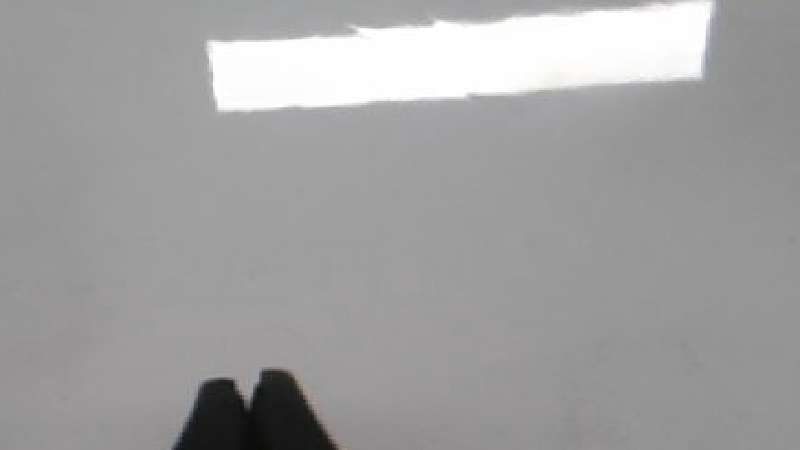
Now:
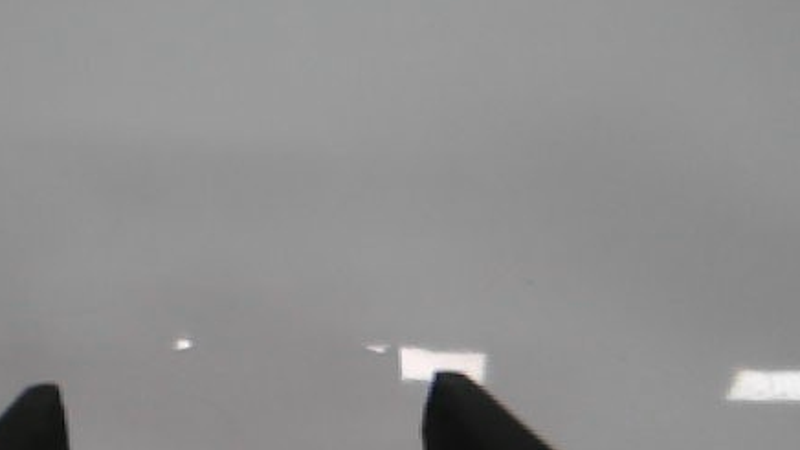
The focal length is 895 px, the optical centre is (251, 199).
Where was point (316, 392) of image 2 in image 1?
[419, 308]
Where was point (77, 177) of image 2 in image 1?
[135, 99]
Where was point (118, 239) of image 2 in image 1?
[179, 158]
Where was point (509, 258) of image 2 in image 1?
[636, 138]
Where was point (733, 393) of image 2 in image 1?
out of view
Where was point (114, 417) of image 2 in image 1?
[179, 354]
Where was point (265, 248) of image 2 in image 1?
[345, 153]
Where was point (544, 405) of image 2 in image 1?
[710, 304]
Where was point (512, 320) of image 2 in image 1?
[652, 207]
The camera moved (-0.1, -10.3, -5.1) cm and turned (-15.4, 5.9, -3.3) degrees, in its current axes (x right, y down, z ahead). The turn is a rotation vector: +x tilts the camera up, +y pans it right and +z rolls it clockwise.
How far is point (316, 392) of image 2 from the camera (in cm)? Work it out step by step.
Match in image 1: (419, 308)
Lens distortion: small
Corrected for the turn = (419, 308) rotated by (15.4, -5.9, 3.3) degrees = (325, 73)
Disparity in y = 73 − 392 = -319 px
Pixels from centre = 73 − 199 = -126 px
Depth = (focal length × move down − pixels from centre × move ahead) / disparity = (895 × (-10.3) − (-126) × (-5.1)) / (-319) = (-9218.5 − 642.6) / (-319) = -9861.1 / (-319) = 30.9 cm
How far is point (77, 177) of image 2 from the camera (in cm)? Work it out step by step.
Match in image 1: (135, 99)
Lens distortion: small
Corrected for the turn = (135, 99) rotated by (15.4, -5.9, 3.3) degrees = (41, -173)
Disparity in y = -173 − 177 = -350 px
Pixels from centre = -173 − 199 = -372 px
Depth = (focal length × move down − pixels from centre × move ahead) / disparity = (895 × (-10.3) − (-372) × (-5.1)) / (-350) = (-9218.5 − 1897.2) / (-350) = -11115.7 / (-350) = 31.8 cm
